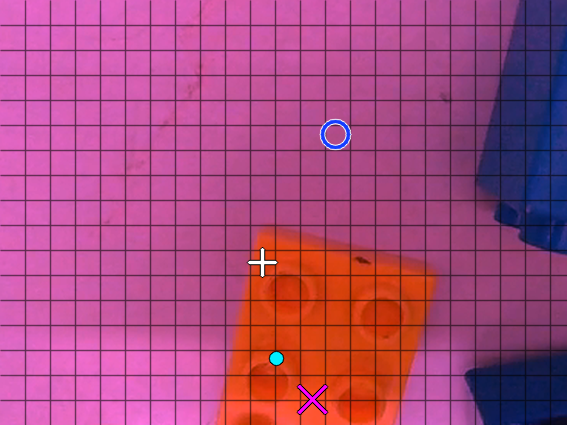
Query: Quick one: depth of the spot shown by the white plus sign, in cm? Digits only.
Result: 10.4
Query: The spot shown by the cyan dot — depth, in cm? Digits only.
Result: 10.4
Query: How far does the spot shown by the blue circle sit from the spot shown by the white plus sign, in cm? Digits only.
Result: 2.6
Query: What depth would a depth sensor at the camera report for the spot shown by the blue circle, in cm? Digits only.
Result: 10.9
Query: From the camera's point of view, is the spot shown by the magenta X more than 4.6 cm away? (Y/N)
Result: Y.
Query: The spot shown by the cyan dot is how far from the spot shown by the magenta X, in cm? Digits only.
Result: 1.1
